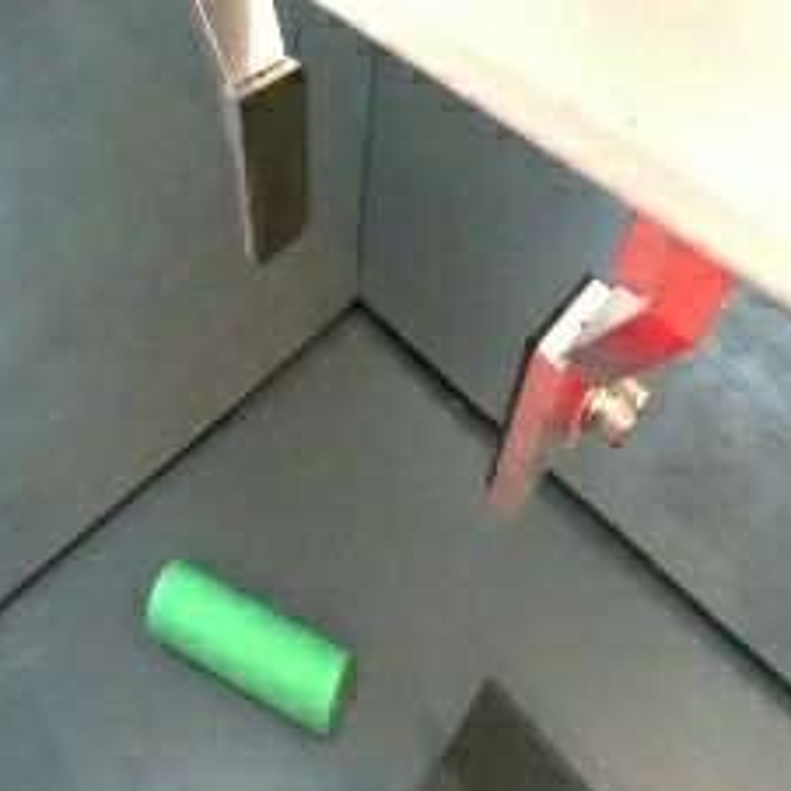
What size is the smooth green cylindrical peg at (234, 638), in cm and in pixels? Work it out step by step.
True size ≈ 10.1 cm
Edges: (153, 594), (340, 696)
Size in the image = √((340 − 153)² + (696 − 594)²) = 213 px
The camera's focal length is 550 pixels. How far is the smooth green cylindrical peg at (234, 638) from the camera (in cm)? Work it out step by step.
Distance from the camera = focal length × true size / size in the image = 550 × 10.1 / 213 = 26.1 cm
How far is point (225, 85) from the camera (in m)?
0.148
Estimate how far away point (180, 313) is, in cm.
34.2
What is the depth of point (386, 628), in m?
0.301
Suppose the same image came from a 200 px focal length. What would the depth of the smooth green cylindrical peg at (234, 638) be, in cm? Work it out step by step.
Distance from the camera = focal length × true size / size in the image = 200 × 10.1 / 213 = 9.5 cm
